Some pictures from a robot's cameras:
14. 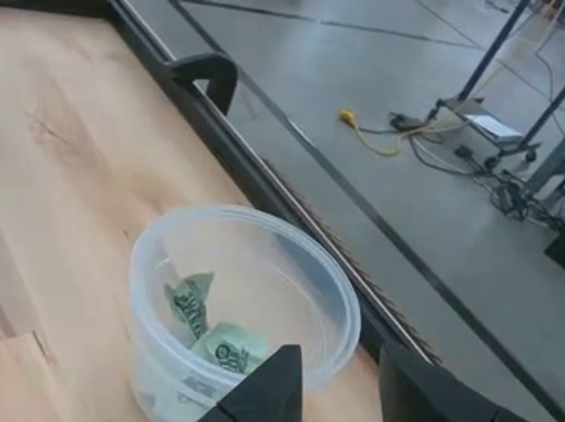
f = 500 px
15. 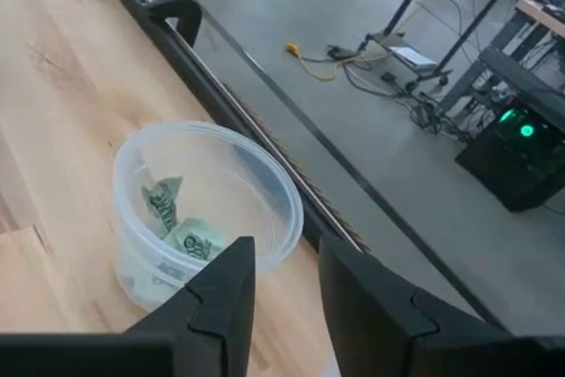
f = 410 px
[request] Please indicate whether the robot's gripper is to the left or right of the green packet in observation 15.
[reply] Right
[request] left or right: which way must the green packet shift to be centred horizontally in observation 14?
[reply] Right
